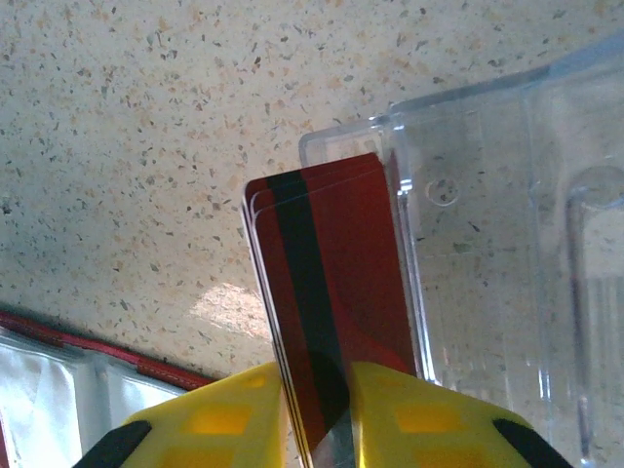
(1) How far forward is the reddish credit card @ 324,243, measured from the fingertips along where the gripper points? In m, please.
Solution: 0.006 m.
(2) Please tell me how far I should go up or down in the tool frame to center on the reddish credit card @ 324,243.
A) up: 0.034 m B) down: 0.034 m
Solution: A) up: 0.034 m
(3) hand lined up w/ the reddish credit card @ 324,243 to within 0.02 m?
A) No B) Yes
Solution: A) No
